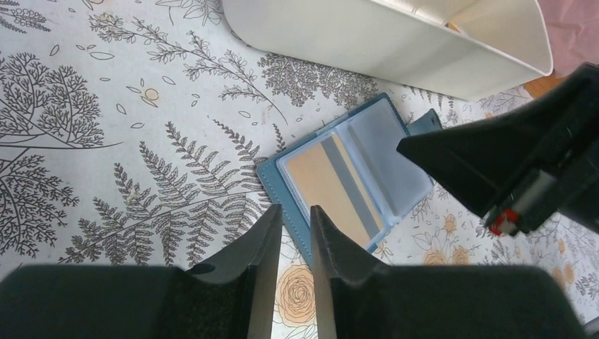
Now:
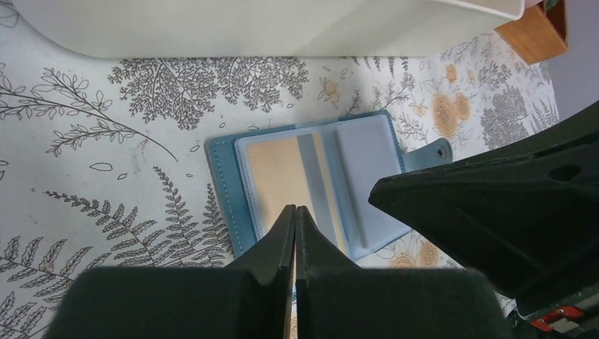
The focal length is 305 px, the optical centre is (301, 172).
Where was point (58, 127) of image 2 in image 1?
[227, 84]
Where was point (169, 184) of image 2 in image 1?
[280, 138]
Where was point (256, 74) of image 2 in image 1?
[344, 83]
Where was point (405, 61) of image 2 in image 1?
[451, 100]
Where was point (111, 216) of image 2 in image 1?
[244, 146]
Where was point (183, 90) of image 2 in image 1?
[297, 80]
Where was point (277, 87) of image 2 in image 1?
[356, 94]
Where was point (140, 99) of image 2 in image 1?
[272, 80]
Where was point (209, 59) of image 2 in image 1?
[316, 65]
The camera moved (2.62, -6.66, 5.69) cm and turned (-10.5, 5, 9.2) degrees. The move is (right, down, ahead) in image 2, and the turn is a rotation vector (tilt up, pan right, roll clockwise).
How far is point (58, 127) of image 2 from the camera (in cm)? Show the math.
Match in image 1: (227, 84)
Lens distortion: small
With the camera's turn undone = (227, 84) rotated by (10.5, -5, -9.2) degrees = (172, 33)
Shift in x = 172 - 58 = 114 px
Pixels from centre = 172 - 301 = -129 px
Depth = (focal length * move right - pixels from centre * move ahead) / shift = (305 * 2.62 - (-129) * 5.69) / 114 = (799.1 - (-734.01)) / 114 = 1533.11 / 114 = 13.4 cm
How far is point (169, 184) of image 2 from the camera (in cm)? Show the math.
Match in image 1: (280, 138)
Lens distortion: small
With the camera's turn undone = (280, 138) rotated by (10.5, -5, -9.2) degrees = (242, 85)
Shift in y = 85 - 184 = -99 px
Pixels from centre = 85 - 172 = -87 px
Depth = (focal length * move down - pixels from centre * move ahead) / shift = (305 * (-6.66) - (-87) * 5.69) / (-99) = (-2031.3 - (-495.03)) / (-99) = -1536.27 / (-99) = 15.5 cm
